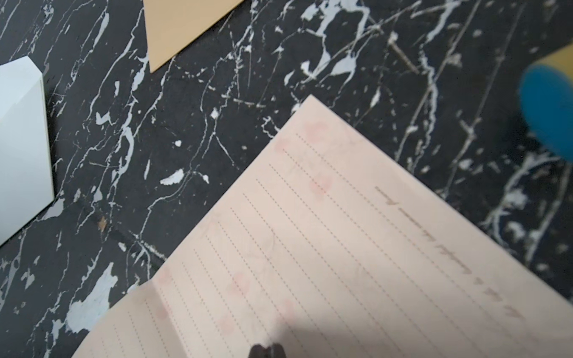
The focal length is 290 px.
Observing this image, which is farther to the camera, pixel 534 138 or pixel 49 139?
pixel 49 139

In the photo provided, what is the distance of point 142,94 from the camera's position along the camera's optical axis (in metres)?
0.17

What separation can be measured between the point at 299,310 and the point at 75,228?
0.469ft

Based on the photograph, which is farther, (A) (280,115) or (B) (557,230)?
(A) (280,115)

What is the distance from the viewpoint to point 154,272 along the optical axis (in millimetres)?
126

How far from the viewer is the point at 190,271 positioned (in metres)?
0.12

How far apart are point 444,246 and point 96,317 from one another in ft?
0.51

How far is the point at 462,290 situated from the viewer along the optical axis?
0.268 feet

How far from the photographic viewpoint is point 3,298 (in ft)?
0.55

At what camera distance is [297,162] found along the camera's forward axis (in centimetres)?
11.3

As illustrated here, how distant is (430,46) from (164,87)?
131 millimetres

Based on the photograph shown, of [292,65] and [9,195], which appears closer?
[292,65]

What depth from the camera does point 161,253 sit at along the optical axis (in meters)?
0.13

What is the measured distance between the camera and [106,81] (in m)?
0.18

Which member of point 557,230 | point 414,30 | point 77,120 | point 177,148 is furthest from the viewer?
point 77,120

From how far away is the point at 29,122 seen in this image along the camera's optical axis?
20.9cm

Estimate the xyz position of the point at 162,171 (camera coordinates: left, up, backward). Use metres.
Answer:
(0.063, 0.003, -0.142)

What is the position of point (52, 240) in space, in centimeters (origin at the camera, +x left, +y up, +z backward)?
(14.3, -3.5, -16.4)

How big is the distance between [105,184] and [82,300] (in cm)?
5.9

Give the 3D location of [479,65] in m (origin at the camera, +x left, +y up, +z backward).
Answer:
(-0.062, 0.034, -0.098)

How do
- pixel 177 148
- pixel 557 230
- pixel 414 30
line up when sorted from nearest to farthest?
pixel 557 230 < pixel 414 30 < pixel 177 148

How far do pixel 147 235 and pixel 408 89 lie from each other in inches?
5.00

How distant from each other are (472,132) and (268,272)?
0.262ft
